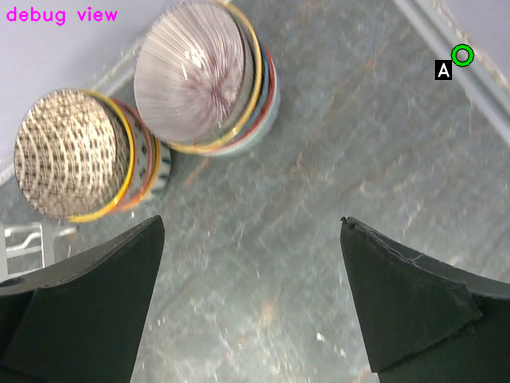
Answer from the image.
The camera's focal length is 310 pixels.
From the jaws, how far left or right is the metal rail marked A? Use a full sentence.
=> Taken left-right from the claw, the metal rail marked A is located 0.196 m right.
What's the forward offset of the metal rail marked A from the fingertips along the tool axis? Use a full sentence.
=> Looking down the gripper's axis, the fingertips are behind the metal rail marked A by 0.197 m.
